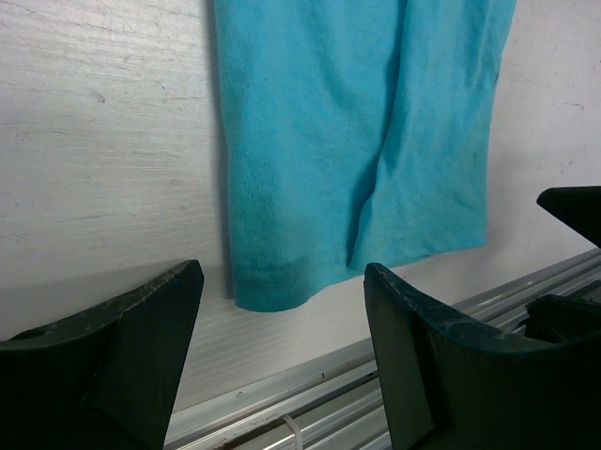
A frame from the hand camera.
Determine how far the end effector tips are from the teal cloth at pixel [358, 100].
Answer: 8.7 cm
